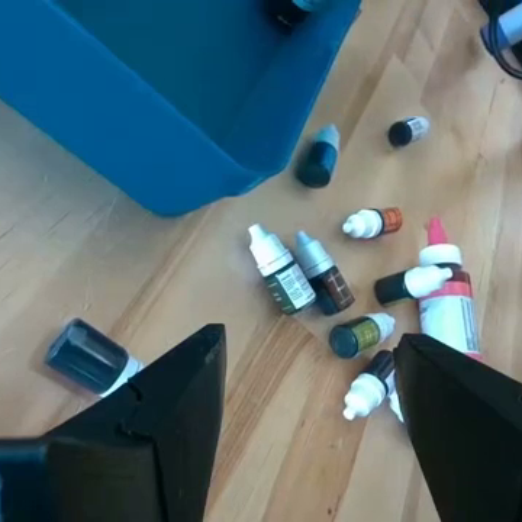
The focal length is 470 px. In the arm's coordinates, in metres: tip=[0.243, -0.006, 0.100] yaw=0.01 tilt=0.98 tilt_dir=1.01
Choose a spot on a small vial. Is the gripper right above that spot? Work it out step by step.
Small vial: at (90, 355)
Where the gripper would land: (125, 404)
Offset right in the image: about -0.022 m
Offset up in the image: about 0.013 m
Image right, in the arm's axes = (cos(yaw), sin(yaw)) = (cos(0.01), sin(0.01)) = (1.000, 0.010)
Image up, in the arm's axes = (-sin(yaw), cos(yaw)) = (-0.010, 1.000)
Move = offset right * image right + offset up * image up = -0.022 * (1.000, 0.010) + 0.013 * (-0.010, 1.000) = (-0.022, 0.013) m
Target = tip + move = (0.243, -0.006) + (-0.022, 0.013) = (0.221, 0.007) m
Length of the move = sqrt((-0.022)^2 + 0.013^2) = 0.026 m
Lined up (within 0.02 m)? 0.026 >= 0.02, so no
